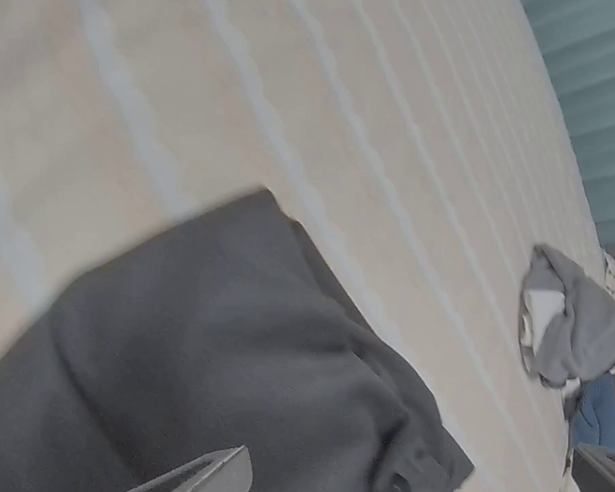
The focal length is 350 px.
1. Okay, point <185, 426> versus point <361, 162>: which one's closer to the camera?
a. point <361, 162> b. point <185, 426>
b
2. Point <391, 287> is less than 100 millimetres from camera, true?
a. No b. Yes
a
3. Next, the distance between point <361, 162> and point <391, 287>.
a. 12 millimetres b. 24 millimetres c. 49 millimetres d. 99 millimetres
d
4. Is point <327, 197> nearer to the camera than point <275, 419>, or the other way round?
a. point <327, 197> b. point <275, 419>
b
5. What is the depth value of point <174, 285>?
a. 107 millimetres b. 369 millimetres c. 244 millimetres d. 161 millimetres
d
